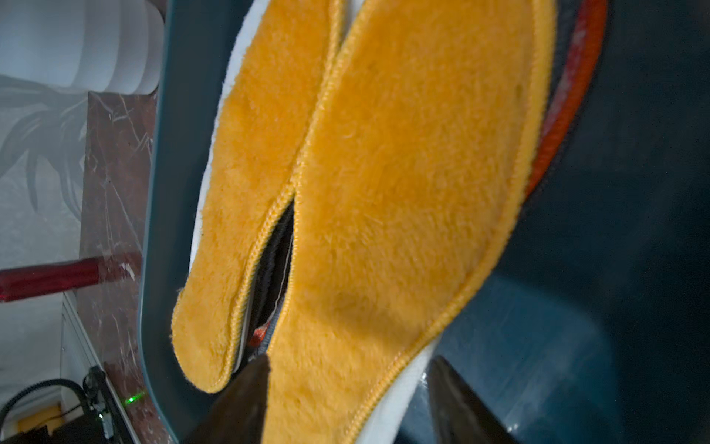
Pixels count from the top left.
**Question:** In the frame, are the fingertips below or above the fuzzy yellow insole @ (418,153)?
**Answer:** below

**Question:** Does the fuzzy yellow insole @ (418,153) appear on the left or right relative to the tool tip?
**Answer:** right

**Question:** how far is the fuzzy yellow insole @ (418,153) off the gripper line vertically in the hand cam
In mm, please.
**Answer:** 71 up

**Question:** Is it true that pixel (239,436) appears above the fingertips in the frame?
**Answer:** no

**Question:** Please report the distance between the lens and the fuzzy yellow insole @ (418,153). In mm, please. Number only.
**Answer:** 81

